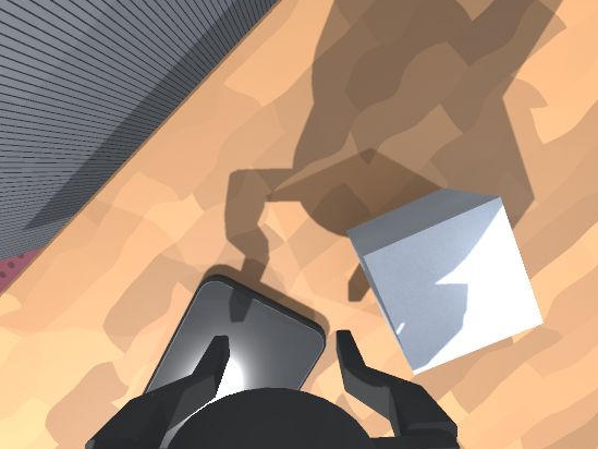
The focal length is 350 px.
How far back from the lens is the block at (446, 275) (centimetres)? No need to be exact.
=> ~13cm
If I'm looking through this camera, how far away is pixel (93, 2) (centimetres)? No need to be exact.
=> ~35cm
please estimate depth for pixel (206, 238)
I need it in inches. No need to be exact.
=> ~7in
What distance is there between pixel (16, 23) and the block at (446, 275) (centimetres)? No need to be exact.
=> ~39cm
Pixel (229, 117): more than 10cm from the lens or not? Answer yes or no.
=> Yes
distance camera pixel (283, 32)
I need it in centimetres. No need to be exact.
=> ~16cm
